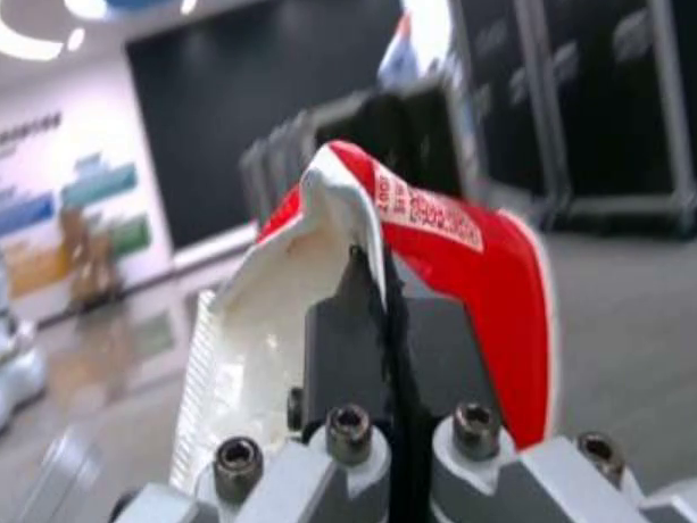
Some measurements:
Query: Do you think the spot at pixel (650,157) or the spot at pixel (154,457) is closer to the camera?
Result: the spot at pixel (154,457)
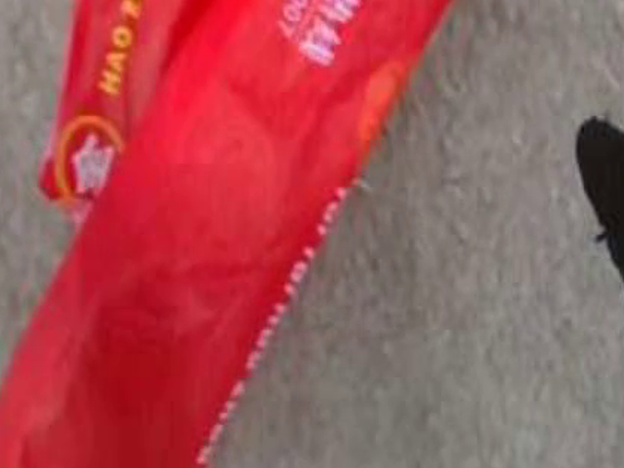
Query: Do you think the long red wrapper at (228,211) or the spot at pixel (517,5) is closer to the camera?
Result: the long red wrapper at (228,211)
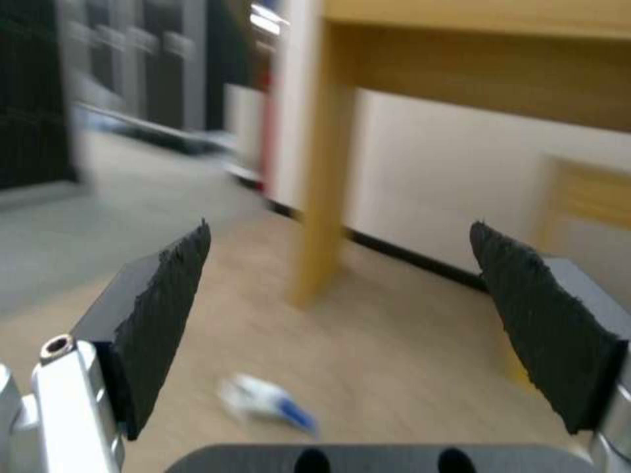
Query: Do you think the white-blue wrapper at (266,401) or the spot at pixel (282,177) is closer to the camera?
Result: the white-blue wrapper at (266,401)
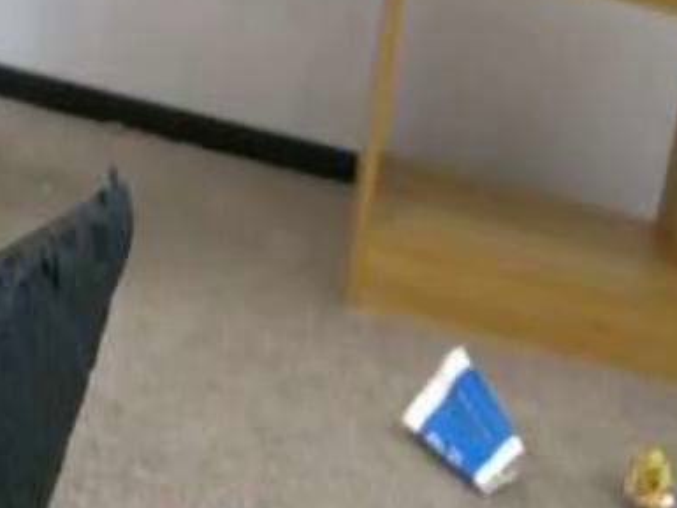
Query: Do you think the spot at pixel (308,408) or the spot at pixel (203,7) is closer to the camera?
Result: the spot at pixel (308,408)
